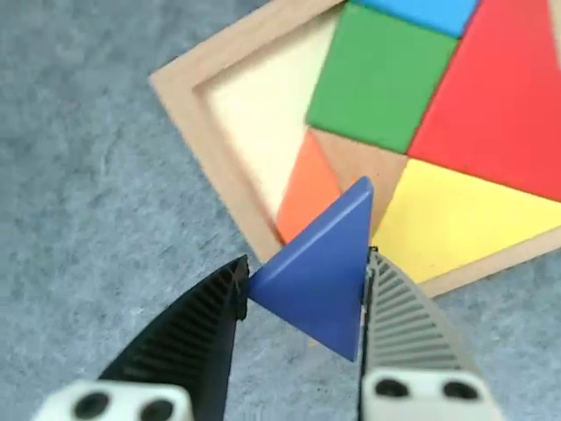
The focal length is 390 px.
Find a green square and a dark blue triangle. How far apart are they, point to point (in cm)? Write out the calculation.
Green square: at (381, 74), depth ~ 12.0 cm
Dark blue triangle: at (320, 273), depth ~ 12.4 cm
Gap in the image plane ~ 6.3 cm
Depth gap = 12.4 - 12.0 = 0.4 cm
Straight-line distance = sqrt(gap in the image plane**2 + depth gap**2) = sqrt(6.3**2 + 0.4**2) = 6.3 cm
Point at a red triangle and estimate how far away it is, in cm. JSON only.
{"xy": [503, 122], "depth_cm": 12.6}
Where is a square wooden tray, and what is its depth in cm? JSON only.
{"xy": [181, 84], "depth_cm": 12.6}
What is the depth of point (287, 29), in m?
0.12
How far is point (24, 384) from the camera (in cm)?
19.3
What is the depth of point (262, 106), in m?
0.13
